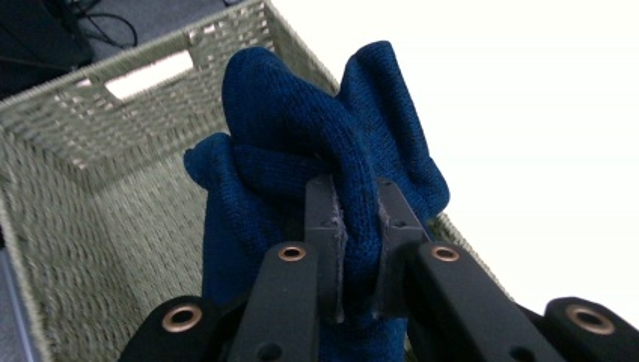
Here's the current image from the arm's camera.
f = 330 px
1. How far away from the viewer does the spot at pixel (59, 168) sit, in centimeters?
32cm
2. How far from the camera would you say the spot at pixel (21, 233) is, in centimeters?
23cm
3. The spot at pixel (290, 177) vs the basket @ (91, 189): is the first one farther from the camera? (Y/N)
N
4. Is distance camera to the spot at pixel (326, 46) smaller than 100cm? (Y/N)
Y
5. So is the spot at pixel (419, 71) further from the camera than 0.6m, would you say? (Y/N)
N
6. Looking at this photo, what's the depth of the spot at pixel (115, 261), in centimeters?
32cm
